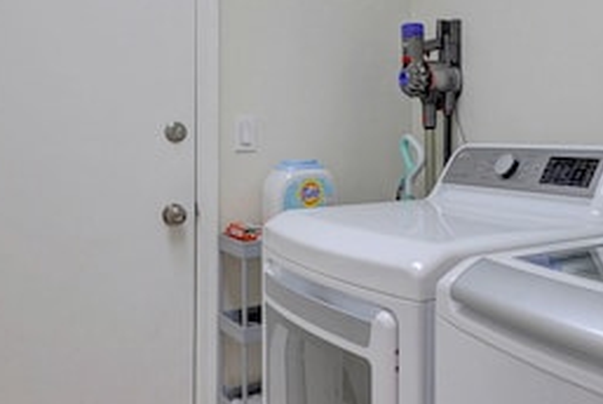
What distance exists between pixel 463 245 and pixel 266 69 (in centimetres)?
139

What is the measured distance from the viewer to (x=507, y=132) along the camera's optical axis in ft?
6.39

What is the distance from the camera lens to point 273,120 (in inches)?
90.4

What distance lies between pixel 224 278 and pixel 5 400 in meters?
0.65

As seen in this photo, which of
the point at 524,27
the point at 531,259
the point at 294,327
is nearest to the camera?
the point at 531,259

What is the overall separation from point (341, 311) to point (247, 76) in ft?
4.08

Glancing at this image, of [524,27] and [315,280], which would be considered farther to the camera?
[524,27]

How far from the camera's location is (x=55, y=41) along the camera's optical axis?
1997 millimetres

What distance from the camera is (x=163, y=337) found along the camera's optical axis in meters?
2.21

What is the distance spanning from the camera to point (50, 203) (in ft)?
6.73

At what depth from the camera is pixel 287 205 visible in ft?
6.89

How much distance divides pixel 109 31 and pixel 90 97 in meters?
0.21

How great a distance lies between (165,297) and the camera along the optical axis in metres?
2.20

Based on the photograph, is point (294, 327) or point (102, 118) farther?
point (102, 118)

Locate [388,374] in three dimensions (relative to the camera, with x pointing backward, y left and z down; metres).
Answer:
(-1.07, -0.15, 0.28)

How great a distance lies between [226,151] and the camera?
2239mm

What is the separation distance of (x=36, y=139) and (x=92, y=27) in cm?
36

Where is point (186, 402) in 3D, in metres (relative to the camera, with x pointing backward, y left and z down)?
(-2.26, 0.33, 0.63)

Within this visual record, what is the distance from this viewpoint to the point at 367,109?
245cm

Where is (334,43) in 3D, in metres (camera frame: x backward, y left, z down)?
(-2.36, -0.13, -0.60)

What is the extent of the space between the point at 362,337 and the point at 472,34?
134cm

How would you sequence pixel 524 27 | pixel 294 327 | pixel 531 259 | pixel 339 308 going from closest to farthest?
pixel 531 259, pixel 339 308, pixel 294 327, pixel 524 27

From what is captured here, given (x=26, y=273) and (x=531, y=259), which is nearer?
(x=531, y=259)
